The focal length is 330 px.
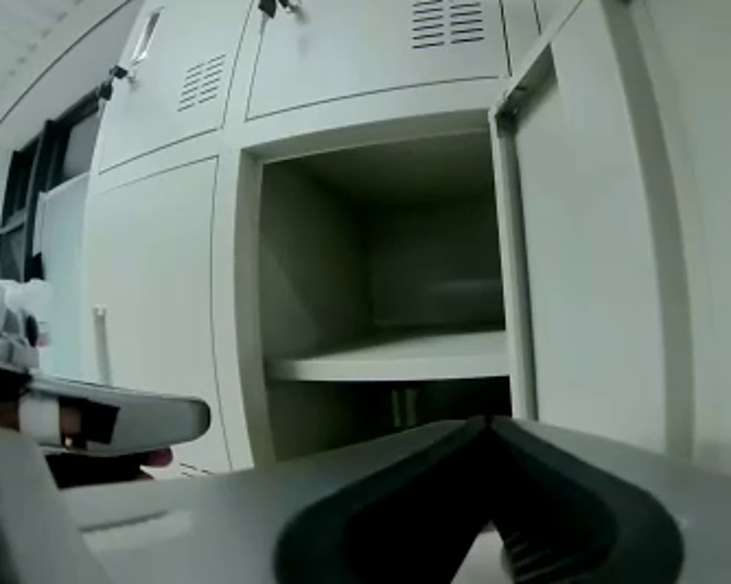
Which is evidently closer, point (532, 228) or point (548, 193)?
point (548, 193)

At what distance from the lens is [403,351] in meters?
0.362

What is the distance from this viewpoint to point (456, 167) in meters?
0.413

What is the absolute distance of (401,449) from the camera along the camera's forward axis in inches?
3.31

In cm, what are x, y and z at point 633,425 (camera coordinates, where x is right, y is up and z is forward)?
(9.9, -5.7, 9.7)

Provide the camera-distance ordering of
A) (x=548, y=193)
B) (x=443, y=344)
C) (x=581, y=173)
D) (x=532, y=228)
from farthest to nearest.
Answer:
(x=443, y=344), (x=532, y=228), (x=548, y=193), (x=581, y=173)

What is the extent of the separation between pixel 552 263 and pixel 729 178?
0.122 meters

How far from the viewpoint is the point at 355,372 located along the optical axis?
0.326 meters

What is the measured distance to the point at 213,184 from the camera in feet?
1.073

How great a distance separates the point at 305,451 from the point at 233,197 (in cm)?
29.0

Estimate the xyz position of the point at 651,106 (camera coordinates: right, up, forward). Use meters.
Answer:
(0.100, 0.069, 0.079)

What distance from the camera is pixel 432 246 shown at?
2.082ft

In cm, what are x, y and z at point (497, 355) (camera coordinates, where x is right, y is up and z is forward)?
(11.3, -5.8, 27.5)

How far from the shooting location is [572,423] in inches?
6.24

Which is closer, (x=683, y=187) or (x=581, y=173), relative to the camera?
(x=683, y=187)

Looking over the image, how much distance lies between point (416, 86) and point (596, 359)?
24.8 centimetres

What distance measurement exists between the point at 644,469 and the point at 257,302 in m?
0.324

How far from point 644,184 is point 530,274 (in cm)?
13.0

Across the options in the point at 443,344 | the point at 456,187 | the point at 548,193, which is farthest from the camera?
the point at 456,187

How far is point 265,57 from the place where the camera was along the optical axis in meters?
0.311

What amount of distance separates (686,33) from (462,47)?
0.213 m

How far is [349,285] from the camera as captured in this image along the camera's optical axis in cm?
59.5
